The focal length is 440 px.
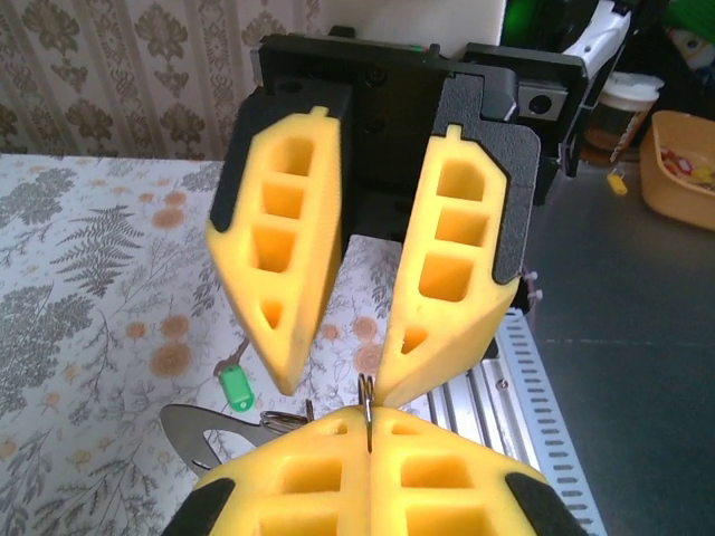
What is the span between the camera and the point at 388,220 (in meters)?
0.155

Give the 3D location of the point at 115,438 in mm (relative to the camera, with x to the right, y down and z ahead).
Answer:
(-215, 149, 378)

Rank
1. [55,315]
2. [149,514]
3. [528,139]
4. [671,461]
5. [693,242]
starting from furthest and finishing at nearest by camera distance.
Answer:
[693,242]
[55,315]
[671,461]
[149,514]
[528,139]

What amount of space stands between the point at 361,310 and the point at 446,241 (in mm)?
405

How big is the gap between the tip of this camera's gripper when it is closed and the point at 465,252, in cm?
4.3

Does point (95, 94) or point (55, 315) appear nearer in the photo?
point (55, 315)

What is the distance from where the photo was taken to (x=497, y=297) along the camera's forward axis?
0.298 ft

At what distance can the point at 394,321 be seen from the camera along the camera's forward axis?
0.090 metres

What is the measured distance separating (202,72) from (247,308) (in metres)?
0.644

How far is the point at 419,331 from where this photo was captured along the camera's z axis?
0.296ft

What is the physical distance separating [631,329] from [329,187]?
1.723ft

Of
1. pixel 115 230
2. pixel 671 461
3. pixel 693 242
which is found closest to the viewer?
pixel 671 461

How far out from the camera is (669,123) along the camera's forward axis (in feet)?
2.465

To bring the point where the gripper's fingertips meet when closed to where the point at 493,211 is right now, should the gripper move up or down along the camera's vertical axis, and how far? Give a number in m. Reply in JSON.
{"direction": "up", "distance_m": 0.047}

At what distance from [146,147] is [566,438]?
2.384 feet

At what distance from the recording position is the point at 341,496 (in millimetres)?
60

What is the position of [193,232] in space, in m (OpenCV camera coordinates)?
(-0.215, -0.046, 0.557)

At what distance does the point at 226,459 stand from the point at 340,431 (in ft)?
1.120

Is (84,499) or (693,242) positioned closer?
(84,499)

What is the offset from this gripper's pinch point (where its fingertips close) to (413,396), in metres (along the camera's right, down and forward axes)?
(0.010, -0.005, 0.006)

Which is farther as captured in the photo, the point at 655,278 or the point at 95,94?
the point at 95,94

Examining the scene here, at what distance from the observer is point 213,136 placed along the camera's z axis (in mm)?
707

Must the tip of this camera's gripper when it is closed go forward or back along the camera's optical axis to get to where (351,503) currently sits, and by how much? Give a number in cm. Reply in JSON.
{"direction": "back", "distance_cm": 3.5}

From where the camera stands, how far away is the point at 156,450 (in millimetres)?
374

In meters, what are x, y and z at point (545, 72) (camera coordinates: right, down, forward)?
(0.051, -0.054, 0.119)

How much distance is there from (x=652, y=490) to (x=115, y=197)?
69.8 cm

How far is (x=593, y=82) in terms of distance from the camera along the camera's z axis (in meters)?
0.647
